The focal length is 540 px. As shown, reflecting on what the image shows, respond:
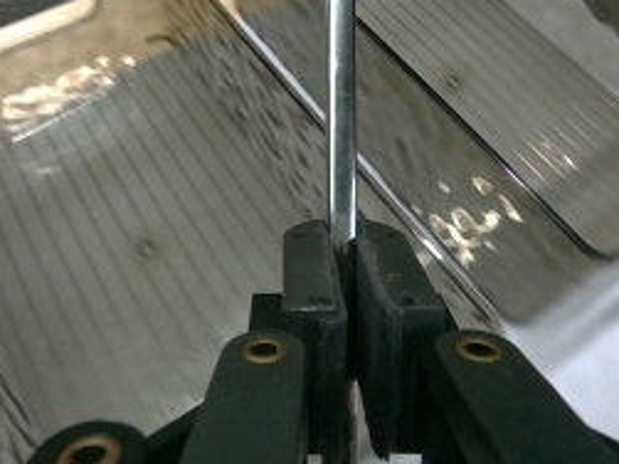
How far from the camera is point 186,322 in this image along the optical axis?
23.8 cm

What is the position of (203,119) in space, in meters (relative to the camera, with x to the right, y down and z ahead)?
(-0.058, -0.061, 0.291)

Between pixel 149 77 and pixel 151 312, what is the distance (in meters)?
0.142

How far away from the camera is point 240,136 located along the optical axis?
287 mm

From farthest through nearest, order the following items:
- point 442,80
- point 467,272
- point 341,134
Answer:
point 442,80
point 467,272
point 341,134

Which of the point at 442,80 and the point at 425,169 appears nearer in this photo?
the point at 425,169

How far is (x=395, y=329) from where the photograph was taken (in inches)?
3.04

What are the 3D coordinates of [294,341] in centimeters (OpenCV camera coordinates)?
(-0.2, 1.5, 7.5)

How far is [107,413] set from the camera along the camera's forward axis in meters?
0.219

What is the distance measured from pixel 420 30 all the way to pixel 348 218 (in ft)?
0.862

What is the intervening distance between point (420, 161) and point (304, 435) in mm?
192

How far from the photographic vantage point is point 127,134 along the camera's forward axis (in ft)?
0.934

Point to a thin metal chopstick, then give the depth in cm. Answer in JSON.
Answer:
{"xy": [341, 80], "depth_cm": 9.6}

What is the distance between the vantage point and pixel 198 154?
0.281 meters

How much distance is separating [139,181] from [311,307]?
213 mm

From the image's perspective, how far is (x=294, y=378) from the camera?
0.067m

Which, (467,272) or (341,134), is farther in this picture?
(467,272)

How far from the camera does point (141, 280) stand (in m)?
0.247
